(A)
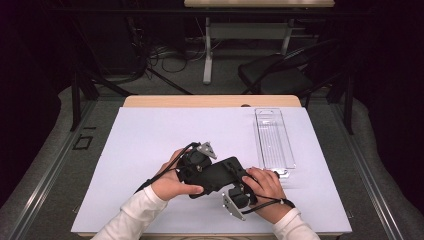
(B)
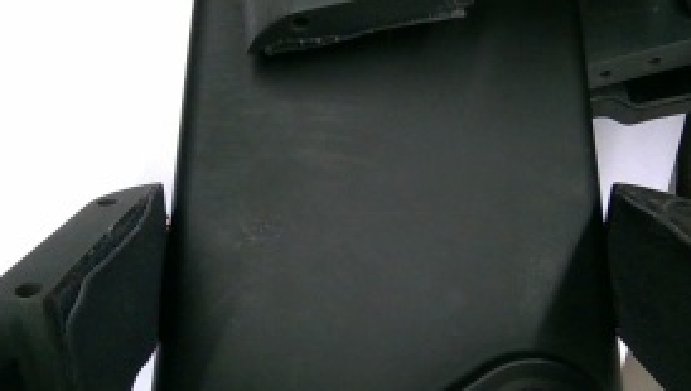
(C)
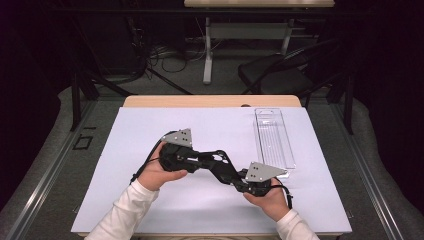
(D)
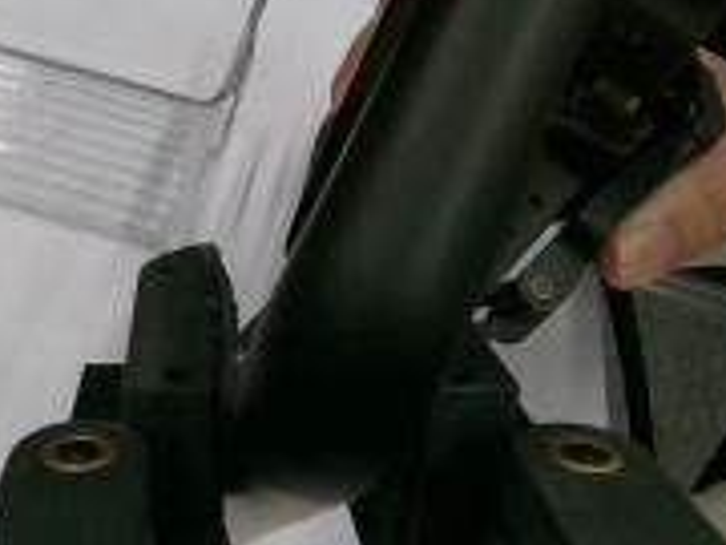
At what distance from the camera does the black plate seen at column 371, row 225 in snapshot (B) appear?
8.8 cm.

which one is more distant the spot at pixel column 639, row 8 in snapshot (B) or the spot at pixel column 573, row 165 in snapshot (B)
The spot at pixel column 639, row 8 in snapshot (B).

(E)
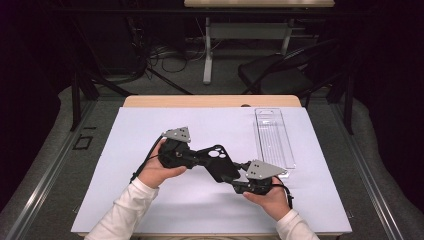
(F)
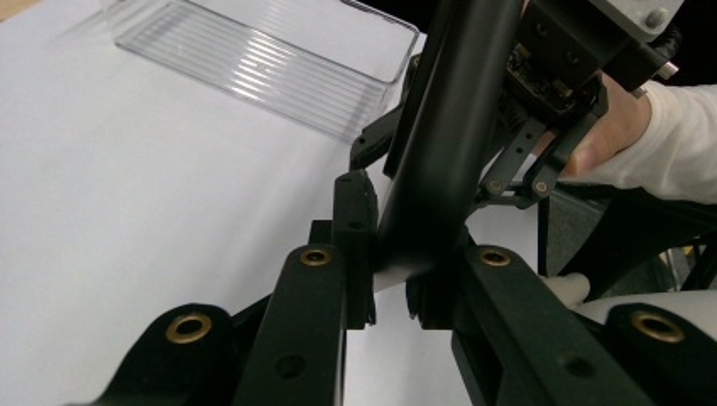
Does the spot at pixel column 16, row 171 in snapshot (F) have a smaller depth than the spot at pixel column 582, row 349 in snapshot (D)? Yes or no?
Yes.

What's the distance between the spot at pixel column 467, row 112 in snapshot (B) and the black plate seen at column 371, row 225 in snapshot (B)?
2.5 cm.

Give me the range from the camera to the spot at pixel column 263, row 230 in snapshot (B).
8.7 cm.

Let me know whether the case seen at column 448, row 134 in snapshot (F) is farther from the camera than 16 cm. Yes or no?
No.

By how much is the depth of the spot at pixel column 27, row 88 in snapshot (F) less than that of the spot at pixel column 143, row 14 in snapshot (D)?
13.7 cm.

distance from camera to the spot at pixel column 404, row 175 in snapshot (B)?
9.0 cm.

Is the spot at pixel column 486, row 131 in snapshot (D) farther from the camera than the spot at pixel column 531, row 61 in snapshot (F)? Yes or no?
No.

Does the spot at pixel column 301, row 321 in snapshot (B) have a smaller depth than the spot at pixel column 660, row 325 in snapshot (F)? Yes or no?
No.

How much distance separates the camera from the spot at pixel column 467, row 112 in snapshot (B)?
9.2 cm.

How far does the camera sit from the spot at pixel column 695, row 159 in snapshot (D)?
21.3 cm.

